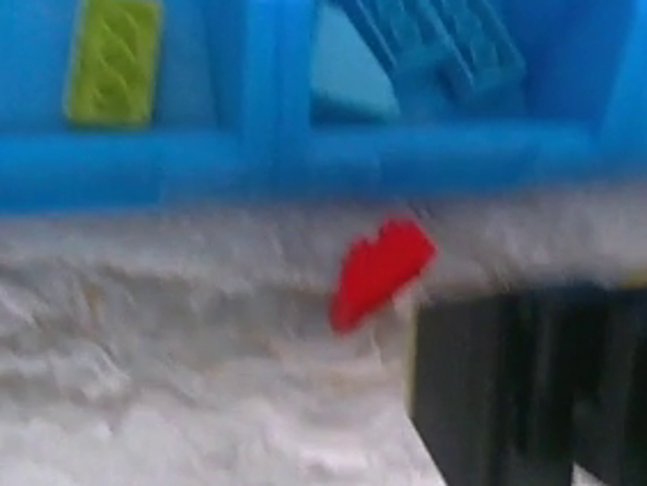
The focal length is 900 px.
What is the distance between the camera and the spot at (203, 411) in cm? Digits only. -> 36.8
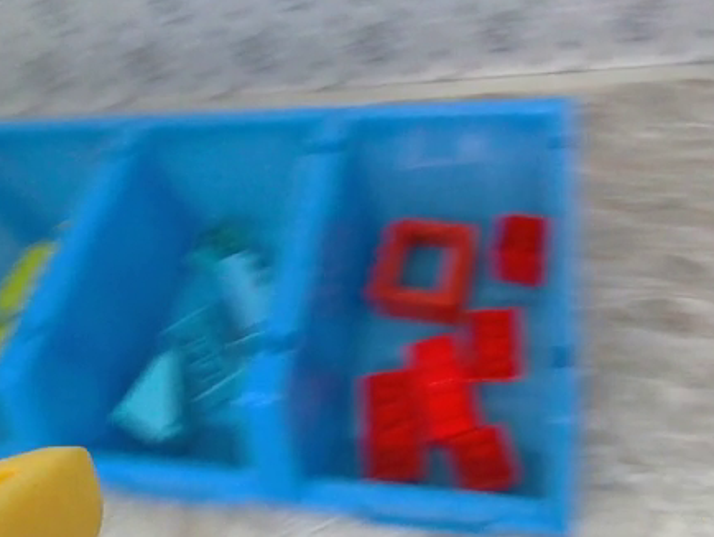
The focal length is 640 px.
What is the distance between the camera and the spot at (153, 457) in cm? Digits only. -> 44.0
